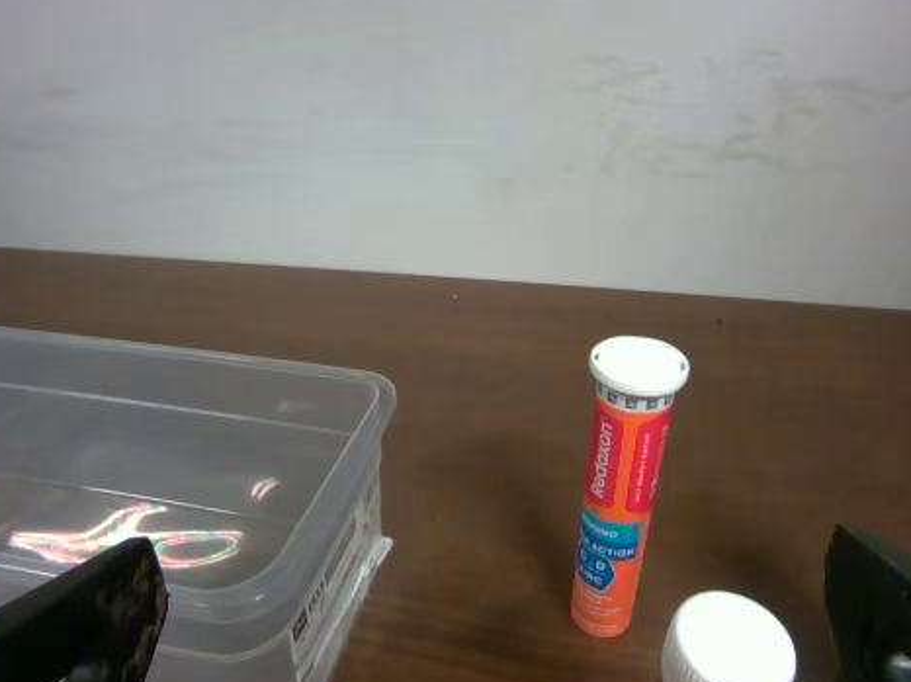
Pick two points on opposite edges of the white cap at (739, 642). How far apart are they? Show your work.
Real size ≈ 2.9 cm
Endpoints: (665, 642), (790, 642)
Size in the image = 790 - 665 = 125 px
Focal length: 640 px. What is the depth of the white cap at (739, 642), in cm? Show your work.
Distance = focal length * real size / size in the image = 640 * 2.9 / 125 = 14.8 cm
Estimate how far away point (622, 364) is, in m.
0.22
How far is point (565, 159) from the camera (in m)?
0.56
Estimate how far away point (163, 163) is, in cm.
62.3
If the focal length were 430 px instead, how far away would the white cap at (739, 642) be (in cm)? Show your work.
Distance = focal length * real size / size in the image = 430 * 2.9 / 125 = 10.0 cm
